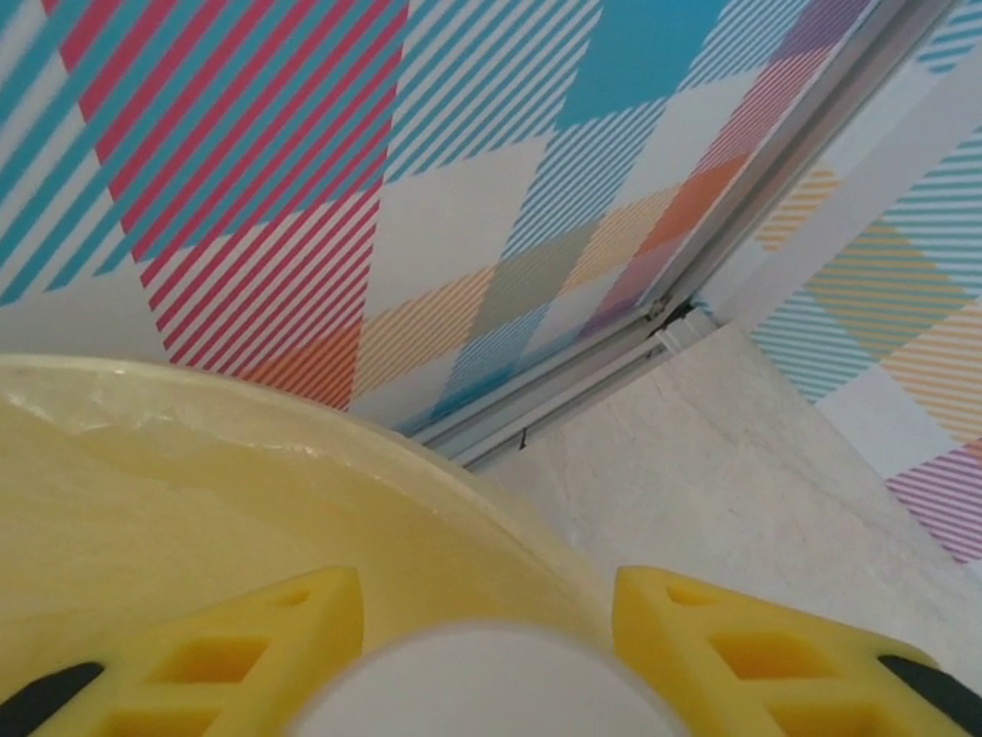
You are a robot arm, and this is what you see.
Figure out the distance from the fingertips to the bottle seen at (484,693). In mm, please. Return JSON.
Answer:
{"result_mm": 32}
